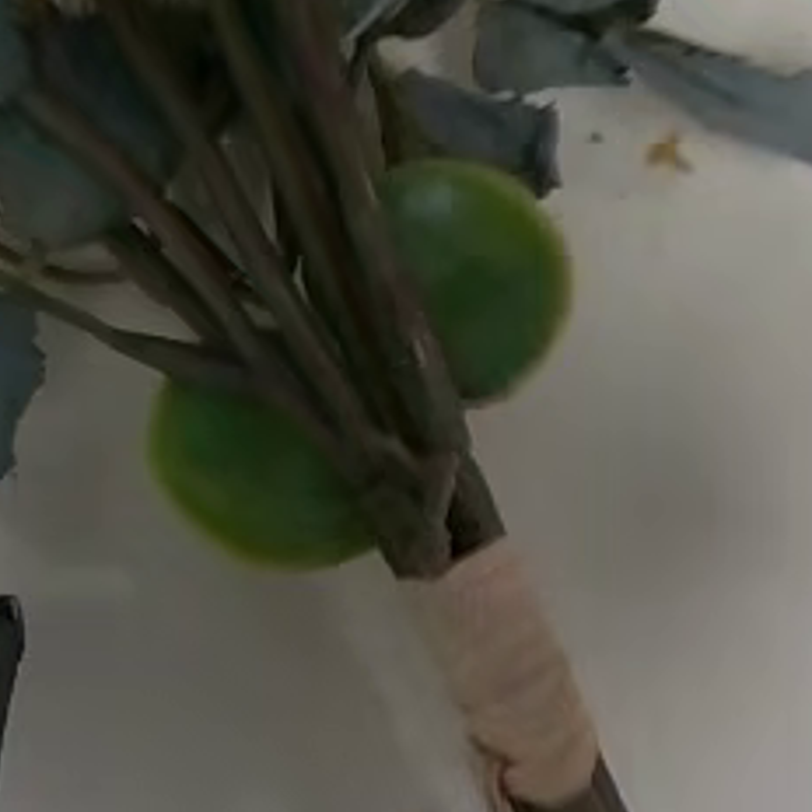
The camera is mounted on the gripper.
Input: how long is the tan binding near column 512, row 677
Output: about 1in
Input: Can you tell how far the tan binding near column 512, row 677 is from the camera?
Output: about 5in
